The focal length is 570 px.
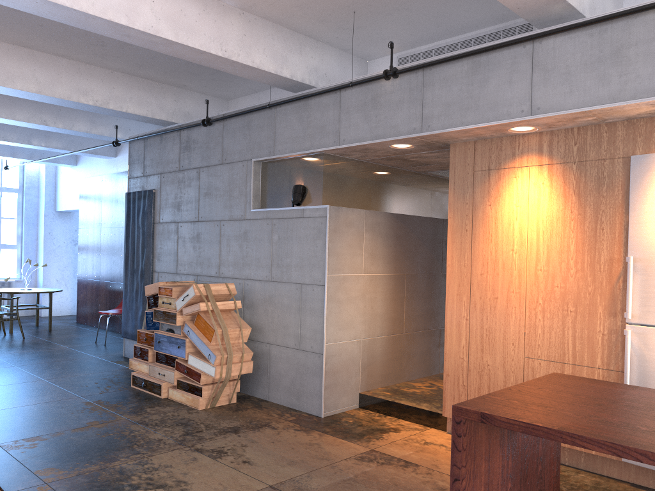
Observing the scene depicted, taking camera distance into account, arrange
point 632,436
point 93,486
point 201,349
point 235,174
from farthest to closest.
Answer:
1. point 235,174
2. point 201,349
3. point 93,486
4. point 632,436

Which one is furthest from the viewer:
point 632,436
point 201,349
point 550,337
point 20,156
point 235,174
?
point 20,156

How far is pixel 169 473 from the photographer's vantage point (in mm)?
4181

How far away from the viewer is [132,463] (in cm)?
436

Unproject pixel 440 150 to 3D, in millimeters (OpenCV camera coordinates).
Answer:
(884, -1071, 5648)

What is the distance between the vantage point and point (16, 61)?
656cm

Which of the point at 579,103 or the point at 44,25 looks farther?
the point at 44,25

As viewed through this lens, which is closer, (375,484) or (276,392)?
(375,484)

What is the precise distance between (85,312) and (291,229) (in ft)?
26.3

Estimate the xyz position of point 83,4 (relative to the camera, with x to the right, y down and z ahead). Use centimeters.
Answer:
(-206, -195, 436)

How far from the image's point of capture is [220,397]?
19.9 feet

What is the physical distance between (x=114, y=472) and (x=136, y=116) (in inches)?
203

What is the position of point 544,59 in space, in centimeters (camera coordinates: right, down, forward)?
(142, -147, 418)

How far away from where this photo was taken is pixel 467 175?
517cm

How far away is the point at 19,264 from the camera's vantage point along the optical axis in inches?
527

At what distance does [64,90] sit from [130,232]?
7.57 ft

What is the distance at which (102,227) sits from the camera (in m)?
11.6

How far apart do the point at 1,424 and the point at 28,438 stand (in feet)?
1.90

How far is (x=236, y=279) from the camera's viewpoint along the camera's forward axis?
22.1ft

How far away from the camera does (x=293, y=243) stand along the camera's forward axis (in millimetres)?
6049

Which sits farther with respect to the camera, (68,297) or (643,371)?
(68,297)

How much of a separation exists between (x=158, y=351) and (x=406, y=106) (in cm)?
391

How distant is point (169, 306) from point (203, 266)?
1.02 metres
